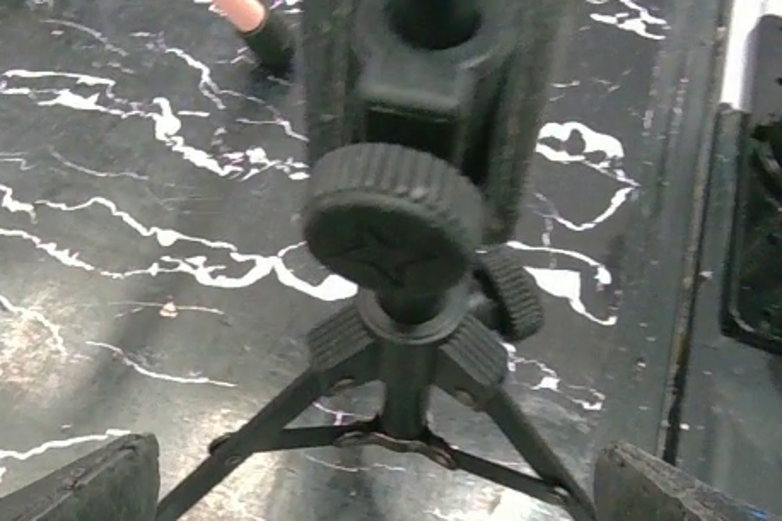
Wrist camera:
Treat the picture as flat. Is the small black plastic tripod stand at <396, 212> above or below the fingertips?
above

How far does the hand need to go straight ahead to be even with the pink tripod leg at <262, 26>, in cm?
22.1 cm

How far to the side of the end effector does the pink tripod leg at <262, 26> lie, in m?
left: 0.049 m

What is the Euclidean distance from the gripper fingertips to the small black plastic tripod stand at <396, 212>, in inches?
3.0 in

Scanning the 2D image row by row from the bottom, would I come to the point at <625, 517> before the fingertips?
yes

